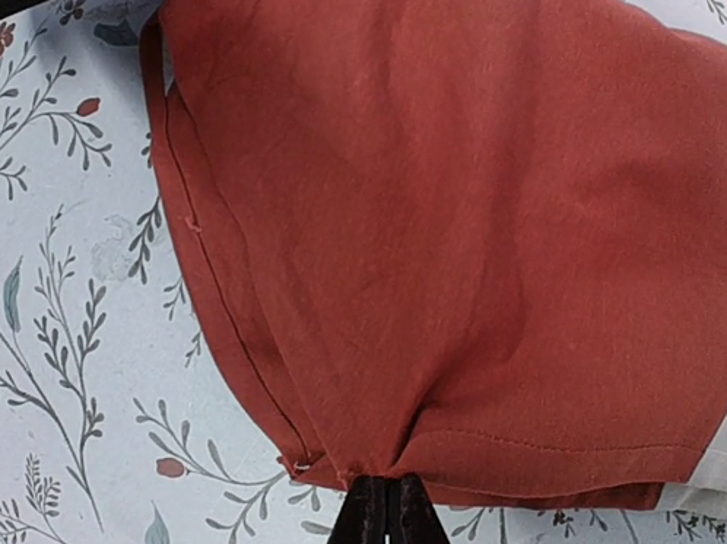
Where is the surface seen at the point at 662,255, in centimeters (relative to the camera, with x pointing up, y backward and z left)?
(0.3, -12.0, -8.2)

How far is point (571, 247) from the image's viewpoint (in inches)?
4.90

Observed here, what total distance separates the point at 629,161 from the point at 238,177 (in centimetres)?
11.3

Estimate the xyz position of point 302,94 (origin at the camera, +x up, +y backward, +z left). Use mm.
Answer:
(52, -139, 18)

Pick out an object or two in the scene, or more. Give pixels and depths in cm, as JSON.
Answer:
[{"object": "red cloth", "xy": [466, 184], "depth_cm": 12.6}]

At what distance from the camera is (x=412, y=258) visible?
13.0 centimetres

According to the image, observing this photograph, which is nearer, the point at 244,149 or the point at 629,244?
the point at 629,244

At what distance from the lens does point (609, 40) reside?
12.1 centimetres

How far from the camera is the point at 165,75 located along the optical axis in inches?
6.19

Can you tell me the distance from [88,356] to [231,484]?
6.6 cm

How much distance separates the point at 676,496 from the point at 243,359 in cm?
13.9

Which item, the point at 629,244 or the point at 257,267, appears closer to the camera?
the point at 629,244

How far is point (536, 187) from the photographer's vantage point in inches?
4.92

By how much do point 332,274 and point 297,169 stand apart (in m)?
0.032

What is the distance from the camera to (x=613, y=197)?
121 mm

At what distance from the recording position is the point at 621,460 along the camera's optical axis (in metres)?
0.118

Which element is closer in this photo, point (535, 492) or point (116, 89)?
point (535, 492)

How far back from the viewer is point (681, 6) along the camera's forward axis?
13.6 cm
